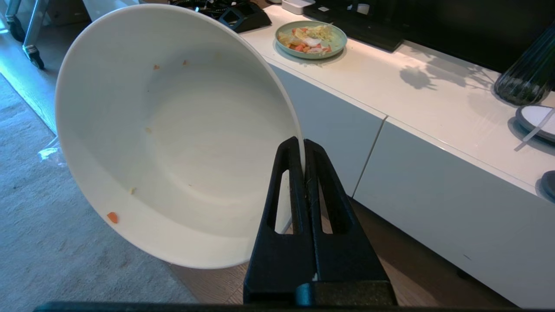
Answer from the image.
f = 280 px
Question: Need to know the nearer one: the dish at pixel <173, 143> or point <367, 128>.
Answer: Looks like the dish at pixel <173, 143>.

Question: Point <441, 265> — depth?
Answer: That's 811 mm.

Question: need distance the dish at pixel <173, 143> to point <515, 208>
Answer: About 619 mm apart.

Question: Okay, point <234, 68> versus point <481, 242>: which one's closer to the camera?
Answer: Point <234, 68> is the nearer one.

Question: At what distance from the camera does point <515, 208> appear?
Answer: Maybe 514 mm.

Question: Range to point <464, 284>?
Answer: It's 779 mm away.

Question: How far off is point <293, 62> from whoever took this picture?
Answer: I'd say 733 mm.

